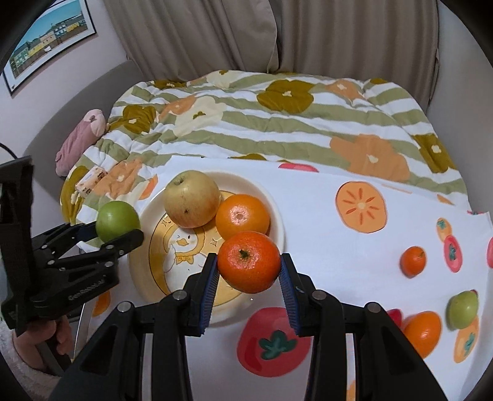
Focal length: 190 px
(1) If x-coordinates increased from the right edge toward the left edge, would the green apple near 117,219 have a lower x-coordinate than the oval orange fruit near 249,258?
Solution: no
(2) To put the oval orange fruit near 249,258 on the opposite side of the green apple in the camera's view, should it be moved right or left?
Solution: left
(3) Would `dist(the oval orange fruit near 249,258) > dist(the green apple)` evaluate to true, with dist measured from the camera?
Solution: no
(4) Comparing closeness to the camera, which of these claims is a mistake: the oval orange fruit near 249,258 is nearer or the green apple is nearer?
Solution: the green apple is nearer
